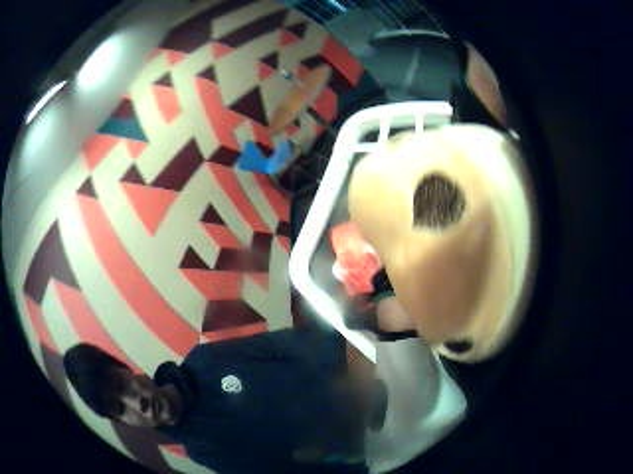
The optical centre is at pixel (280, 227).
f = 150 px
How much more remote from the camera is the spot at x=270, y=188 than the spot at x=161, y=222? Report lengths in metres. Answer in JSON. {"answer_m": 1.34}
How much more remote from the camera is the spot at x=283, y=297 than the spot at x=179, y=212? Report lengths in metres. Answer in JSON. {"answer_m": 0.22}
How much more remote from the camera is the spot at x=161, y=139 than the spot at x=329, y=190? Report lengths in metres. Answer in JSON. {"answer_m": 1.13}
